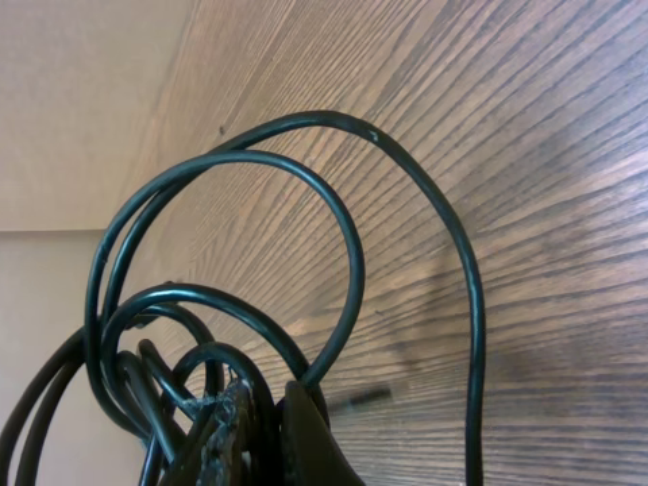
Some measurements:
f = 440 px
Taking depth into account, what's the distance between the spot at pixel (496, 290) and the spot at pixel (26, 20)? Reply in plain English. distance from the spot at pixel (496, 290) to the spot at pixel (26, 20) is roughly 20.5 inches
Taking depth into account, what's the distance between the spot at pixel (258, 398) and the spot at pixel (53, 293)? Reply in plain English. distance from the spot at pixel (258, 398) to the spot at pixel (53, 293) is roughly 40.0 inches
Taking depth into account, what's the distance between the spot at pixel (338, 370) and the spot at pixel (578, 290)? Reply in plain English. distance from the spot at pixel (338, 370) to the spot at pixel (578, 290) is roughly 6.8 inches
Depth reading at the spot at pixel (11, 362)? Reply in plain English. The spot at pixel (11, 362) has a depth from the camera of 32.2 inches.
